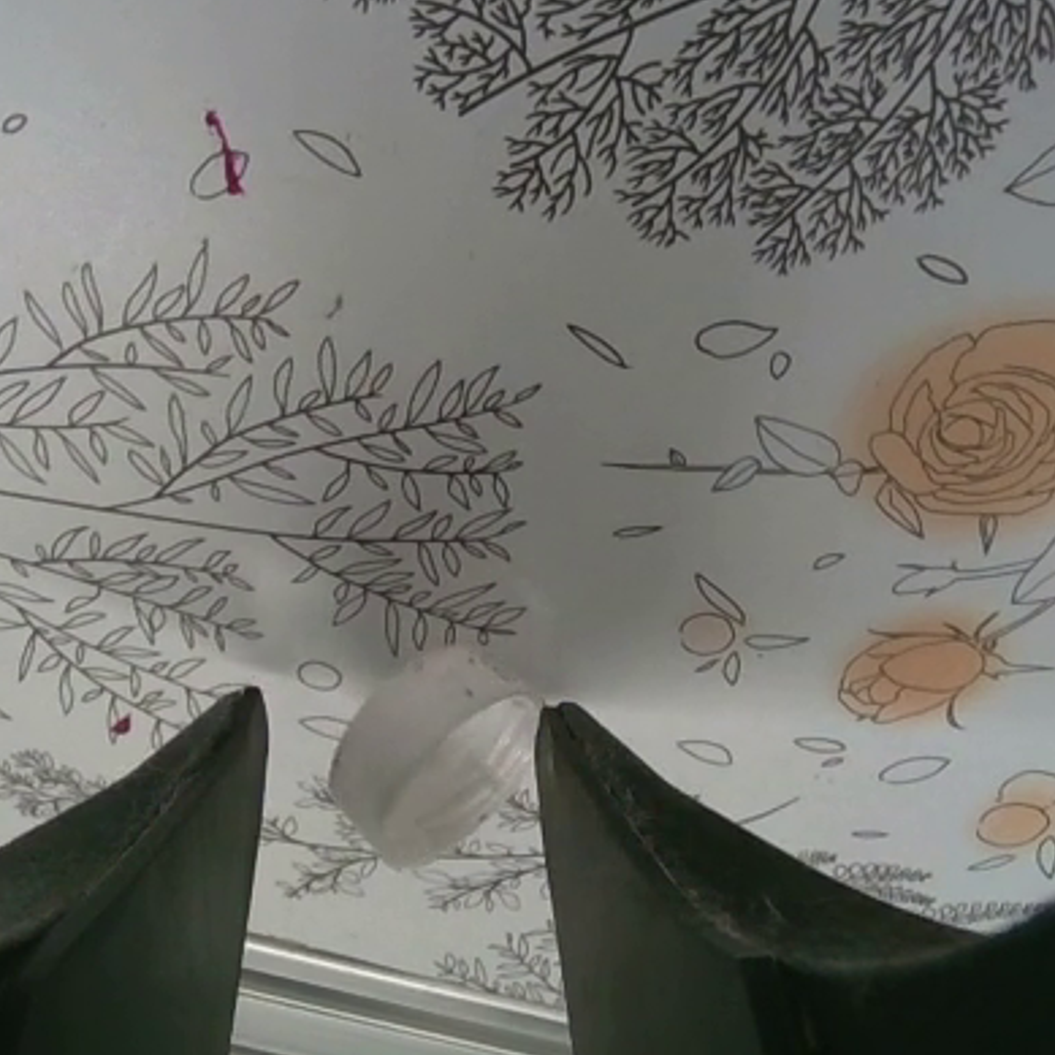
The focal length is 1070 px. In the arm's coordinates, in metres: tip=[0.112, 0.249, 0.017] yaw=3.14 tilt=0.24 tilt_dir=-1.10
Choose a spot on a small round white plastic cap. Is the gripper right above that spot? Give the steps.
Small round white plastic cap: at (432, 755)
Going straight down, the gripper lands at: (396, 718)
Offset right in the picture ≈ 0.006 m
Offset up in the picture ≈ -0.002 m
Picture right, in the arm's axes = (cos(yaw), sin(yaw)) = (cos(3.14), sin(3.14)) = (-1.000, 0.002)
Picture up, in the arm's axes = (-sin(yaw), cos(yaw)) = (-0.002, -1.000)
Move = offset right × picture right + offset up × picture up = 0.006 × (-1.000, 0.002) + (-0.002) × (-0.002, -1.000) = (-0.006, 0.002) m
Goal = tip + move = (0.112, 0.249) + (-0.006, 0.002) = (0.106, 0.251) m
Distance to move = √((-0.006)² + 0.002²) = 0.006 m
Lined up (within 0.02 m)? 0.006 < 0.02, so yes
